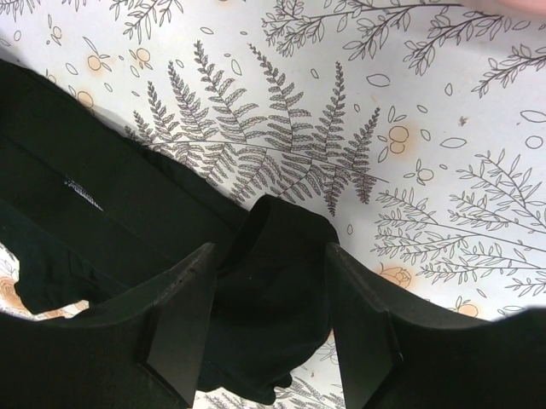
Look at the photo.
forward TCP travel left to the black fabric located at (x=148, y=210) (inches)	1.5
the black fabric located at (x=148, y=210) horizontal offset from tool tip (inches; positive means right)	-2.7
